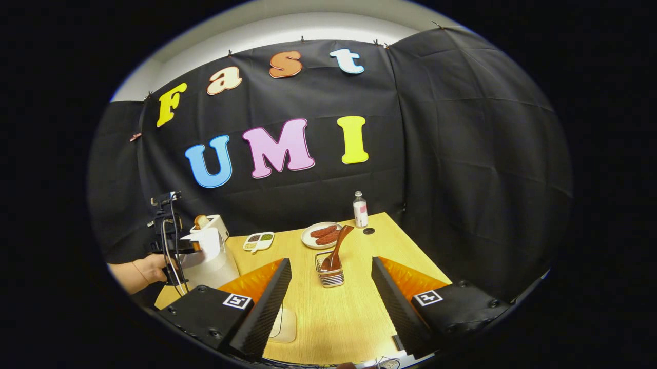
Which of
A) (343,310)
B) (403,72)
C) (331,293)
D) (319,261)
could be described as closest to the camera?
(343,310)

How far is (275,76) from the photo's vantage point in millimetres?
717

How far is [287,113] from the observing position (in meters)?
0.792

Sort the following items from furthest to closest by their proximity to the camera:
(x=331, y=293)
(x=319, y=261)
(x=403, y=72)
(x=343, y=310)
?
1. (x=403, y=72)
2. (x=319, y=261)
3. (x=331, y=293)
4. (x=343, y=310)

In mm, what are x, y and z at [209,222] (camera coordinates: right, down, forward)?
(-641, 208, 693)

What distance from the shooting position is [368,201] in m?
0.987

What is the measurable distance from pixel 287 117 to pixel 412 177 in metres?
0.835

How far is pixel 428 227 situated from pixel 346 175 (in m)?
0.624

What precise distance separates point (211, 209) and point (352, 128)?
1.010 metres

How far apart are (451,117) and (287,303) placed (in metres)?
1.107

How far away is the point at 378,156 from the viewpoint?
0.932m

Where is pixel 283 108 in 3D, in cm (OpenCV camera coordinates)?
(-24.9, -49.3, 78.1)

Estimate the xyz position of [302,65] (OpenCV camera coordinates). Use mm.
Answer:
(-166, -853, 731)

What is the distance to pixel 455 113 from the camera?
557mm

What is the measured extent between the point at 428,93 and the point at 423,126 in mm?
244

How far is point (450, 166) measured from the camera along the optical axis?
67.1cm

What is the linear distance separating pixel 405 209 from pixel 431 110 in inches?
29.27

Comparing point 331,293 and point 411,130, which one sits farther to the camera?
point 411,130

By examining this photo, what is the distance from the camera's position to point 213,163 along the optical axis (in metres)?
0.768

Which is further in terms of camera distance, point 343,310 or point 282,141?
point 282,141

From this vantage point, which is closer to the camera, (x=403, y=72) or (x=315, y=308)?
(x=315, y=308)

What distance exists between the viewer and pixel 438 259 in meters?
0.757

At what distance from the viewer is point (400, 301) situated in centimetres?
6.8
